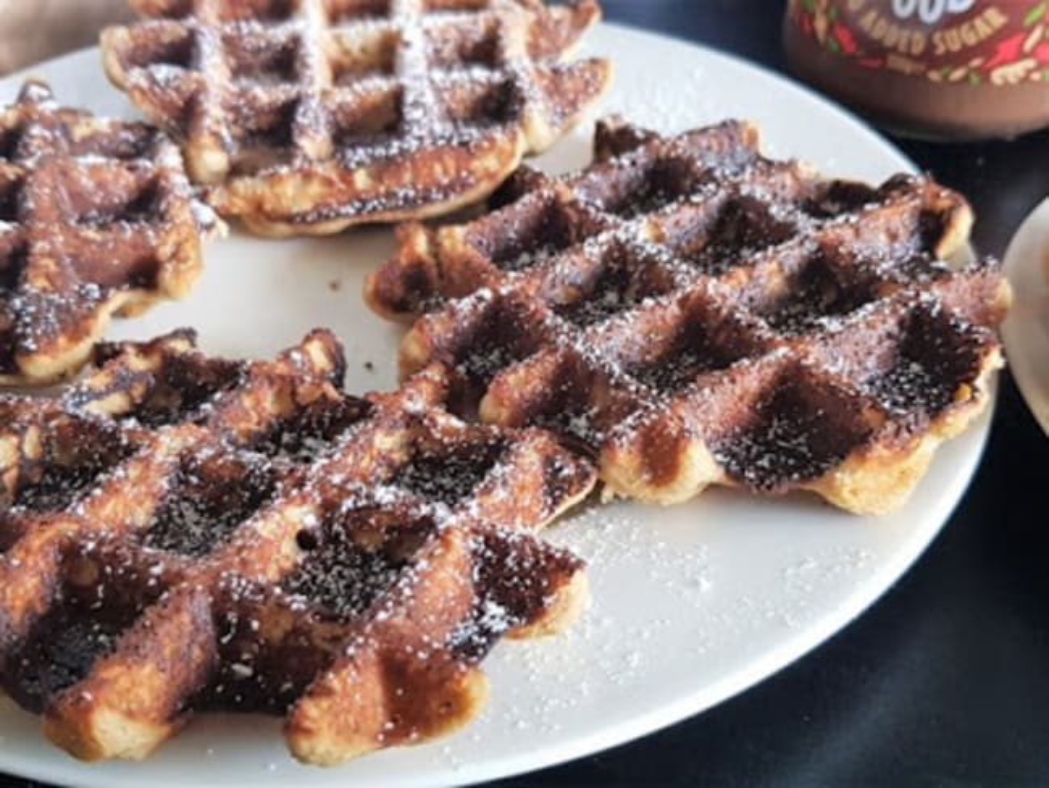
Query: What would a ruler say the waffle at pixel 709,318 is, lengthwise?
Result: 11.0 centimeters
